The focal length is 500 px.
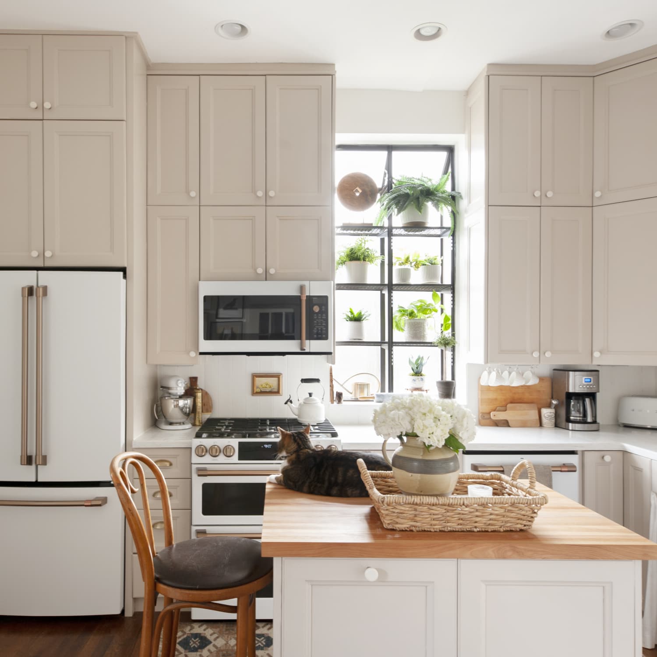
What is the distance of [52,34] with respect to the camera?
255cm

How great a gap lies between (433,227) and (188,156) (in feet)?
5.35

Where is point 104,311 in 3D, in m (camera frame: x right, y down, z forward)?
(-1.10, -0.08, 2.47)

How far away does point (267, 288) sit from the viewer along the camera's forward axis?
2.82 m

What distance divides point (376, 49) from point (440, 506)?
2460 millimetres

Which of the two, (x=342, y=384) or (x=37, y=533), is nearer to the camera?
(x=37, y=533)

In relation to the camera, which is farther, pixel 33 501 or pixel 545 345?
pixel 545 345

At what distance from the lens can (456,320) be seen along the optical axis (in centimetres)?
344

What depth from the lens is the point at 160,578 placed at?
5.21 feet

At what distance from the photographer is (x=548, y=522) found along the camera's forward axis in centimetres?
136

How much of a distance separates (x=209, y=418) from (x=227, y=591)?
1.67 meters

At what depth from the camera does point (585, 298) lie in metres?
2.88

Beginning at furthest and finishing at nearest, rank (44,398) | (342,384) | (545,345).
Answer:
(342,384) > (545,345) > (44,398)

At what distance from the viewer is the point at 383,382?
3467 mm

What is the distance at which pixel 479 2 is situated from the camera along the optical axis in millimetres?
2305

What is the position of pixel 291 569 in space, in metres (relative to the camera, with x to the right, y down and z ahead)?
(-0.09, 0.59, 1.22)

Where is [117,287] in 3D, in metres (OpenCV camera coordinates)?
(-1.04, -0.20, 2.49)

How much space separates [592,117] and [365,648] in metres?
2.95

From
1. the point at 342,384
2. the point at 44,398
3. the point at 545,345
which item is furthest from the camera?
the point at 342,384

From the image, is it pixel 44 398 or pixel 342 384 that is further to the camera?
pixel 342 384

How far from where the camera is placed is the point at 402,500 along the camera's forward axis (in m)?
1.25

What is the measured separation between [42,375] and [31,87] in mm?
1457

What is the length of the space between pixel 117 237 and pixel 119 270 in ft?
0.55
